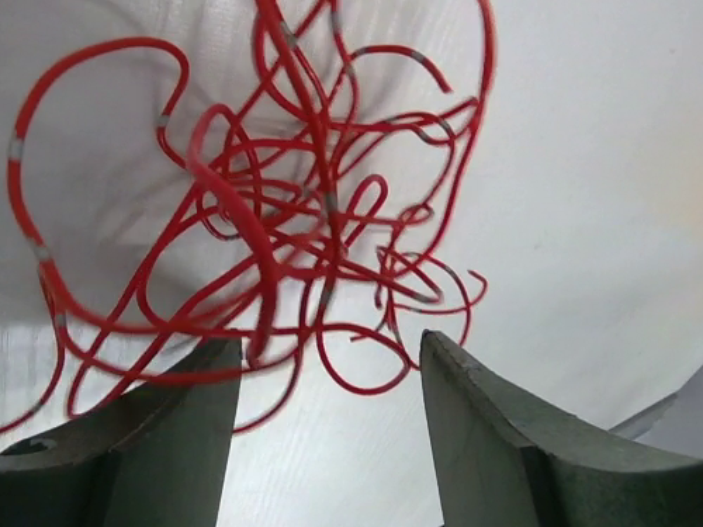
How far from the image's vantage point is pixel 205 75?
9.9 centimetres

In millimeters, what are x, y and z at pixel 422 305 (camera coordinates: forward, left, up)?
(202, -26, -15)

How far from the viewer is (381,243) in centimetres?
16.2

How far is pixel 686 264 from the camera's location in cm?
38.4

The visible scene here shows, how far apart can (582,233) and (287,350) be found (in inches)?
5.90

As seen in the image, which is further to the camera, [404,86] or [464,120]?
[464,120]

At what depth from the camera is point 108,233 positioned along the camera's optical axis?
108mm

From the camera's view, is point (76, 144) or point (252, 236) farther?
point (252, 236)

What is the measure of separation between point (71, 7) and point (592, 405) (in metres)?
0.53

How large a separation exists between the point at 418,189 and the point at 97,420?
0.342 feet

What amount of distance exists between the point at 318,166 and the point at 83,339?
6.5cm

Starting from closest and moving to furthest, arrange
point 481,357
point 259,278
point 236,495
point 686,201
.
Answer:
1. point 259,278
2. point 236,495
3. point 481,357
4. point 686,201

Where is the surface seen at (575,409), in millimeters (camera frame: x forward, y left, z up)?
(479, -194, -127)

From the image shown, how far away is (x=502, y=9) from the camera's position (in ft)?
0.43

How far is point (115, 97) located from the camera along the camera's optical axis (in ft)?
0.30

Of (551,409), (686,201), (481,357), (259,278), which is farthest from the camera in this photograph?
(686,201)

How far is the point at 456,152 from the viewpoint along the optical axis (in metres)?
0.16

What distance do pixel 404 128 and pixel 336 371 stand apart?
9.4cm

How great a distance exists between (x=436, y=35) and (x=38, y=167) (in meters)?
0.09

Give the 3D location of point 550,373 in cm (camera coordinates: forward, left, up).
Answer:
(35.7, -12.8, -7.1)

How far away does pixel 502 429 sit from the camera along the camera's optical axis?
0.08 meters

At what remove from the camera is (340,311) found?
0.564 ft

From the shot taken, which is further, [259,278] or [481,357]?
[481,357]
